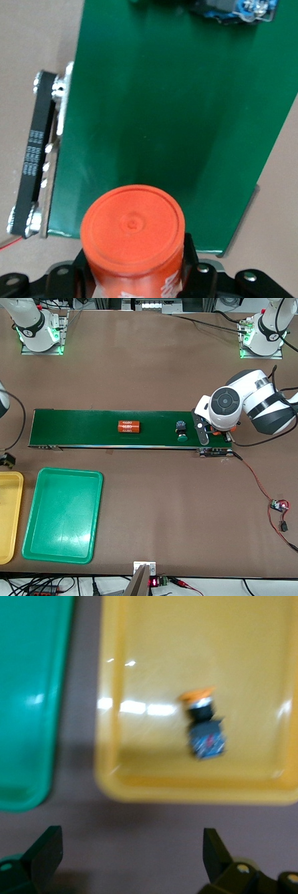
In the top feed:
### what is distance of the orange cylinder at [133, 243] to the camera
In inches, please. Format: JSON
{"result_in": 4.4}

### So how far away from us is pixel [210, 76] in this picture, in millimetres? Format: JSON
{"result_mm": 162}

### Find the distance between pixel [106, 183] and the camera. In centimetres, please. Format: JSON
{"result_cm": 18.5}

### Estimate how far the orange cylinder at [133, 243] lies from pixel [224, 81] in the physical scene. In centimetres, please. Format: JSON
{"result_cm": 11.3}

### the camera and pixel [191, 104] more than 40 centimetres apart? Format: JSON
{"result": false}

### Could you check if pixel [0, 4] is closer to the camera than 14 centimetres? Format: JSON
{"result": false}

